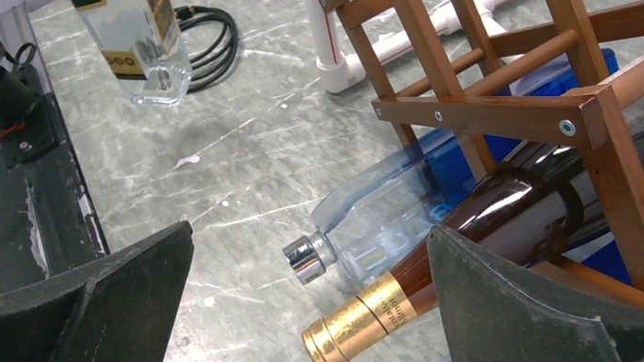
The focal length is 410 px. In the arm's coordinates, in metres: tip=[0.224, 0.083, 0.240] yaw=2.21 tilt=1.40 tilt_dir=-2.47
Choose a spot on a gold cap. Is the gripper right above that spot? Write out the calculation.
Gold cap: at (344, 332)
Going straight down, the gripper lands at: (342, 300)
Error right in the image ≈ 0.001 m
Error up in the image ≈ -0.018 m
Image right, in the arm's axes = (cos(yaw), sin(yaw)) = (cos(2.21), sin(2.21)) = (-0.597, 0.803)
Image up, in the arm's axes = (-sin(yaw), cos(yaw)) = (-0.803, -0.597)
Move = error right × image right + error up × image up = 0.001 × (-0.597, 0.803) + (-0.018) × (-0.803, -0.597) = (0.014, 0.012) m
Goal = tip + move = (0.224, 0.083) + (0.014, 0.012) = (0.238, 0.095) m
Distance to move = √(0.014² + 0.012²) = 0.018 m
Lined up (within 0.02 m)? 0.018 < 0.02, so yes
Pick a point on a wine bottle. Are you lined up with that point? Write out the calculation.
Wine bottle: at (528, 214)
Going straight down, the gripper lands at: (342, 300)
Error right in the image ≈ 0.105 m
Error up in the image ≈ 0.038 m
Image right, in the arm's axes = (cos(yaw), sin(yaw)) = (cos(2.21), sin(2.21)) = (-0.597, 0.803)
Image up, in the arm's axes = (-sin(yaw), cos(yaw)) = (-0.803, -0.597)
Move = error right × image right + error up × image up = 0.105 × (-0.597, 0.803) + 0.038 × (-0.803, -0.597) = (-0.093, 0.062) m
Goal = tip + move = (0.224, 0.083) + (-0.093, 0.062) = (0.131, 0.145) m
Distance to move = √((-0.093)² + 0.062²) = 0.112 m
Lined up (within 0.02 m)? 0.112 ≥ 0.02, so no
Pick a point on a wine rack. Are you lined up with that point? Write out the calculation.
Wine rack: at (575, 119)
Going straight down, the gripper lands at: (342, 300)
Error right in the image ≈ 0.107 m
Error up in the image ≈ 0.044 m
Image right, in the arm's axes = (cos(yaw), sin(yaw)) = (cos(2.21), sin(2.21)) = (-0.597, 0.803)
Image up, in the arm's axes = (-sin(yaw), cos(yaw)) = (-0.803, -0.597)
Move = error right × image right + error up × image up = 0.107 × (-0.597, 0.803) + 0.044 × (-0.803, -0.597) = (-0.099, 0.060) m
Goal = tip + move = (0.224, 0.083) + (-0.099, 0.060) = (0.125, 0.143) m
Distance to move = √((-0.099)² + 0.060²) = 0.116 m
Lined up (within 0.02 m)? 0.116 ≥ 0.02, so no
